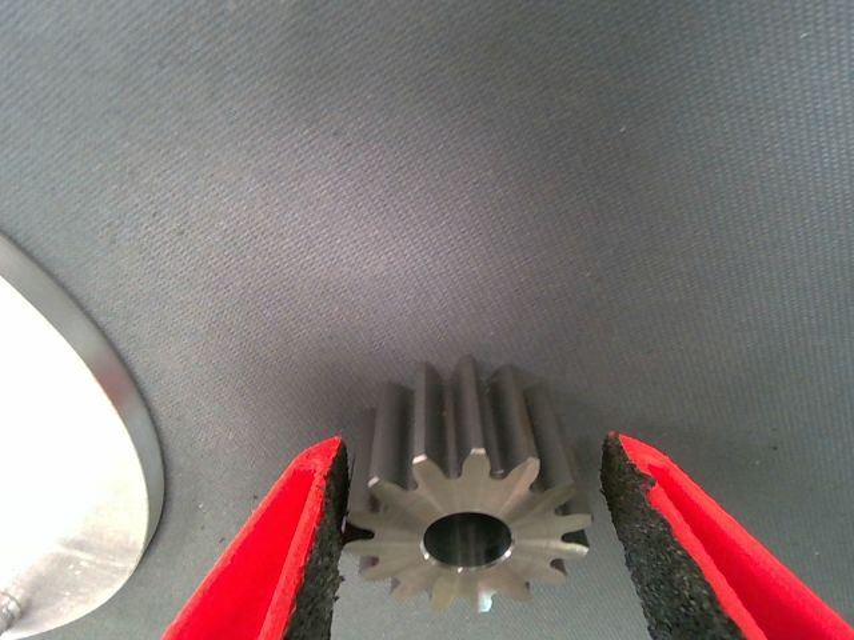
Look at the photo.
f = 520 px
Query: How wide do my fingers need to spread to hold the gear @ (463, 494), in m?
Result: 0.036 m.
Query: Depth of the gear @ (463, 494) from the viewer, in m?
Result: 0.079 m.
